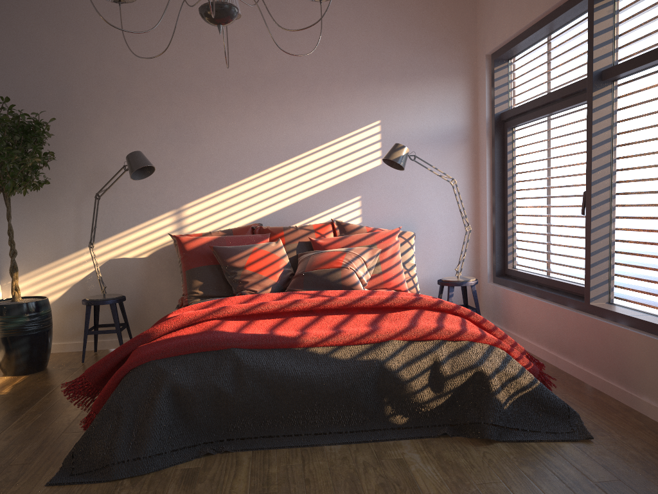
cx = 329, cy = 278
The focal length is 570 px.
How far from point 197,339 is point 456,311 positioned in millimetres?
1393

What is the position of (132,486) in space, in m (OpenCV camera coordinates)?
(-0.83, 0.88, 2.40)

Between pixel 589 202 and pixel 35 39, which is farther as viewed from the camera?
pixel 35 39

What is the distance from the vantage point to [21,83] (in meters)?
4.62

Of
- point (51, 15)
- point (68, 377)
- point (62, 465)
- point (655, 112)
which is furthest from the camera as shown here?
point (51, 15)

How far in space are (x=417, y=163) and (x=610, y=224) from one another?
1589 millimetres

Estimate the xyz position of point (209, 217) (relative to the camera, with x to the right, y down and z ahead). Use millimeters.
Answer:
(-1031, -521, 4897)

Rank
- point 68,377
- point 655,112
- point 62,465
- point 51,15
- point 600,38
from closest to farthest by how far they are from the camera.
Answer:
point 62,465, point 655,112, point 600,38, point 68,377, point 51,15

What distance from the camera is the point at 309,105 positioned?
4.87 metres

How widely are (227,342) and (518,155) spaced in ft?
10.1

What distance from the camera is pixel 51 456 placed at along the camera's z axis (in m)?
2.75

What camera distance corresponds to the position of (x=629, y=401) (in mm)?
3060

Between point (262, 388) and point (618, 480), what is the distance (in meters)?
1.56

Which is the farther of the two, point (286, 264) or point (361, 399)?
point (286, 264)

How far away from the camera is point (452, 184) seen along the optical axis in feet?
15.3

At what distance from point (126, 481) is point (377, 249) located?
98.6 inches

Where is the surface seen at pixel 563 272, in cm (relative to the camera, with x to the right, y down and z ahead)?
(167, -4, 404)

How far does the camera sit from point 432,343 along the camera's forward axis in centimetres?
290

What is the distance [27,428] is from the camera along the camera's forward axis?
10.3ft

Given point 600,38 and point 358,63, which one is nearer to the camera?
point 600,38

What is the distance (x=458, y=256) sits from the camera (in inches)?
203

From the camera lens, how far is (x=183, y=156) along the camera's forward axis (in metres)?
4.81

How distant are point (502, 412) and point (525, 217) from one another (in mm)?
2329
